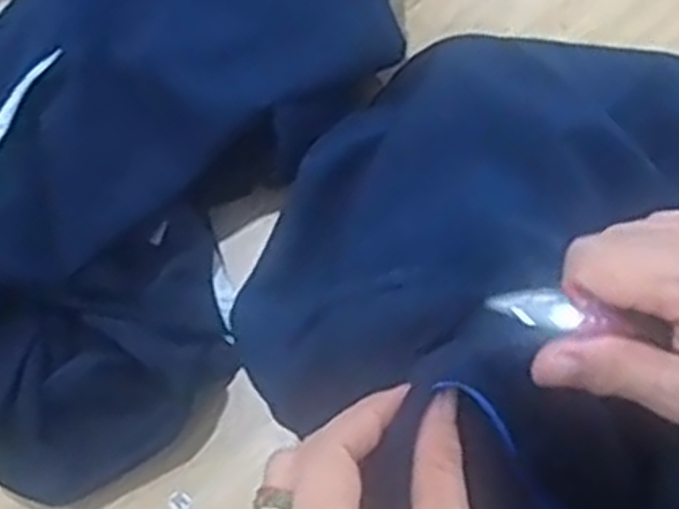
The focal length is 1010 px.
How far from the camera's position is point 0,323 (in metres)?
0.550

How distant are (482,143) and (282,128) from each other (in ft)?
0.364

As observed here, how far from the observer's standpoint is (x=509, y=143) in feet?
1.528

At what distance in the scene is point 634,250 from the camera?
12.86 inches

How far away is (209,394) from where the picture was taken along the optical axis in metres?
0.526

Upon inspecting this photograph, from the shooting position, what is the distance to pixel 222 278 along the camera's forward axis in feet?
1.814

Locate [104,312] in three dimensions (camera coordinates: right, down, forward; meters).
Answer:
(-0.116, 0.030, 0.526)

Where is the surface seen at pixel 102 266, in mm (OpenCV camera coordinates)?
(-116, 7, 524)

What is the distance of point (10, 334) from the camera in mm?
549

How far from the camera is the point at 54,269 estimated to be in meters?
0.527

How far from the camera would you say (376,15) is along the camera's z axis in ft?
1.772

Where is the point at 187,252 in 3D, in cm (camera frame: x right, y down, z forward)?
(-7.6, -0.1, 53.6)

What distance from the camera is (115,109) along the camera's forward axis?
1.710ft

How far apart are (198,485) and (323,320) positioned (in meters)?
0.183
